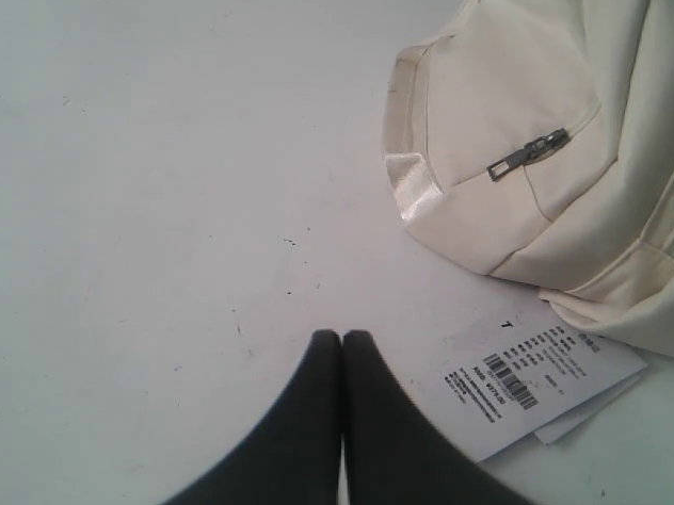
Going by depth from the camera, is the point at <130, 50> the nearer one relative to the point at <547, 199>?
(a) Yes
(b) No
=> (b) No
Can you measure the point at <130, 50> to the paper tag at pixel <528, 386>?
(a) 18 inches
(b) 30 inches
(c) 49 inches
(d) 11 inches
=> (a) 18 inches
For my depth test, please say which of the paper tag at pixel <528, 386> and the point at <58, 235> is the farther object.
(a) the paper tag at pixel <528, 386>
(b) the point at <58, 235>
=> (b) the point at <58, 235>
